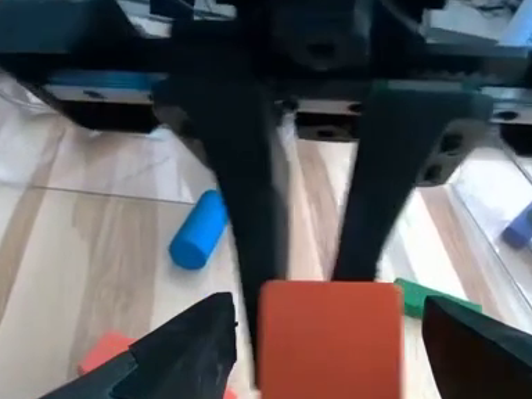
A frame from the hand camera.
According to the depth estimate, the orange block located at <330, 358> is 9 cm from the camera.
